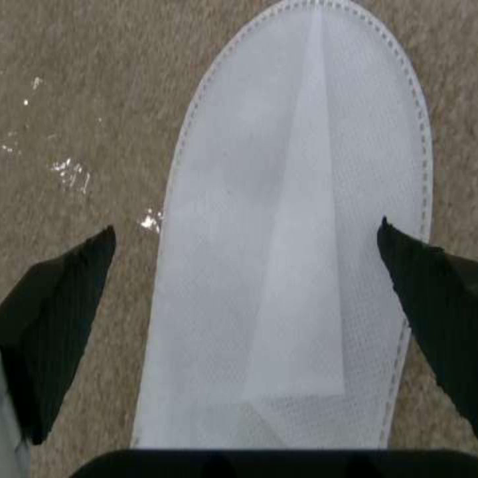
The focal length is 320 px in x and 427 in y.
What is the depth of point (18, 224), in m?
0.189
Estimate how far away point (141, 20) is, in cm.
19.1
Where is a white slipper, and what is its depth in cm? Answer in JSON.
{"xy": [280, 334], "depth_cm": 13.0}
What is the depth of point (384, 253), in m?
0.118
